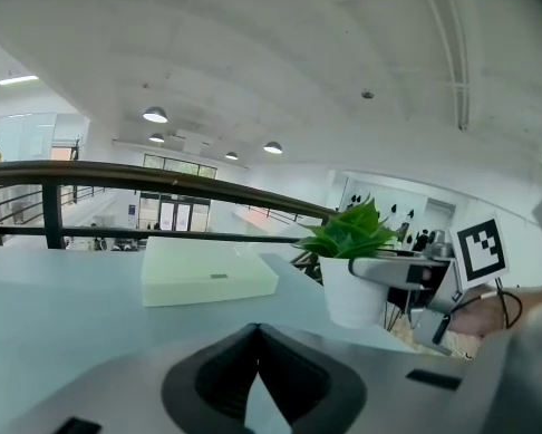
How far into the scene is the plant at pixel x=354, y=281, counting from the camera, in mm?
178 millimeters or so.
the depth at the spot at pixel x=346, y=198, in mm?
Estimated at 5258 millimeters.
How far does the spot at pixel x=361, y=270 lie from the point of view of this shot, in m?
Around 0.166 meters.
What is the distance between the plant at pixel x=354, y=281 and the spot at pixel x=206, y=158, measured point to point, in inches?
The distance is about 275.8 inches.
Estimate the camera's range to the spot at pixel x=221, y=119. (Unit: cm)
About 493.8 centimeters.
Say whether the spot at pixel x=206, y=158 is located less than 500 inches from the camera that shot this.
Yes.
